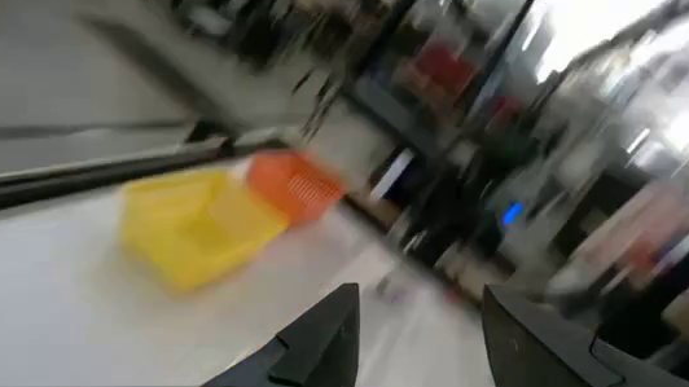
| the yellow basket at (198, 225) forward separation from the gripper tips along the approach axis | 36.3cm. |
| the yellow basket at (198, 225) L/R of the jaws | Left. |
